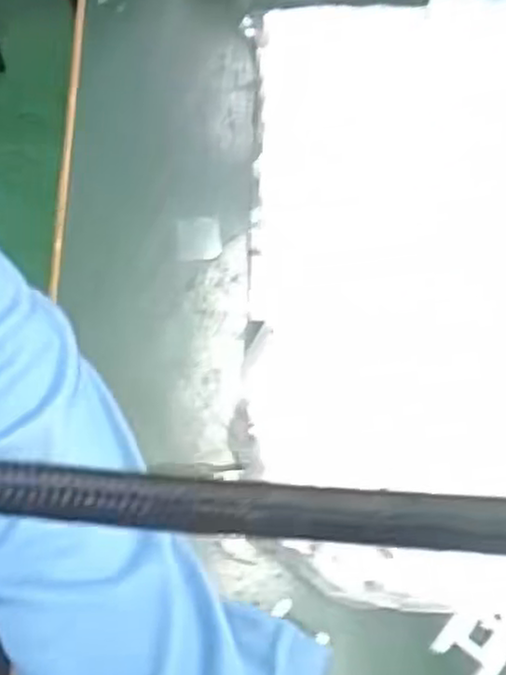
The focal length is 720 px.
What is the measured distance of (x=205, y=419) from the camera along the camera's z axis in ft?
0.978

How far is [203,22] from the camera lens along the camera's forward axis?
0.455 meters

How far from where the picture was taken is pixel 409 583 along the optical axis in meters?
0.274

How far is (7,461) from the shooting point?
0.773 ft

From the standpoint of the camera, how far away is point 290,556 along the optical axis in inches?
10.83

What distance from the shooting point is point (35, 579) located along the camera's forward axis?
0.217 m

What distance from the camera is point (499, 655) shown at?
268 millimetres

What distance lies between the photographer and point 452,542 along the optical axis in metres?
0.280

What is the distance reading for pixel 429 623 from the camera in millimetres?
271
